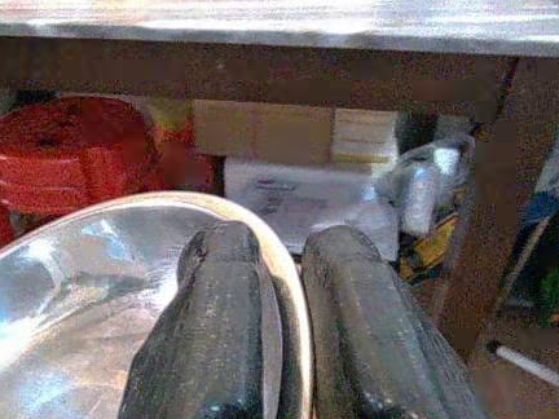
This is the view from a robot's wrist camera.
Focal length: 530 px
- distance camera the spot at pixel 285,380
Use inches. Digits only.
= 3.2
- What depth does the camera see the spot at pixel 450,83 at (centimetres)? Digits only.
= 57.3
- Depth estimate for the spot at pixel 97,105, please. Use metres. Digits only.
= 0.976
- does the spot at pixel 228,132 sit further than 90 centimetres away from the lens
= Yes.
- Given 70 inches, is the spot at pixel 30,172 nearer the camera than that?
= Yes.
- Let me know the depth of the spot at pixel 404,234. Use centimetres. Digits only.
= 109.0
